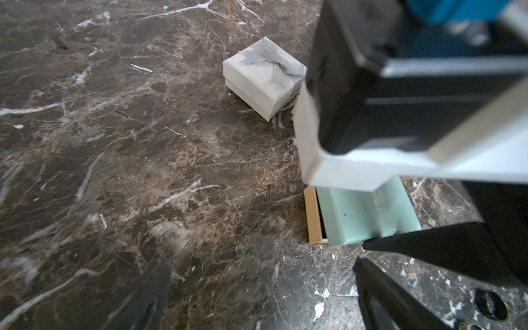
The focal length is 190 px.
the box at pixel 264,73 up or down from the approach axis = up
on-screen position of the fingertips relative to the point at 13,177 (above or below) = below
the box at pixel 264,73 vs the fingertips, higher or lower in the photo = higher
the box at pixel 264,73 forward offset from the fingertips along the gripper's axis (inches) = 6.1
